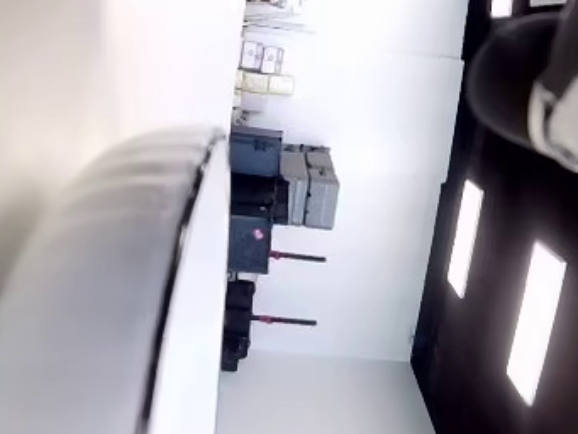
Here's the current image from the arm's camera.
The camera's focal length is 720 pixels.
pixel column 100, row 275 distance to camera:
82 millimeters
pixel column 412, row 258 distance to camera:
5349 millimeters
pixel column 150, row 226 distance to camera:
87 millimeters
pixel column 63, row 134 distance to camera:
142 millimeters
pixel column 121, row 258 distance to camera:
83 millimeters
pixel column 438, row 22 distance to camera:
4768 millimeters
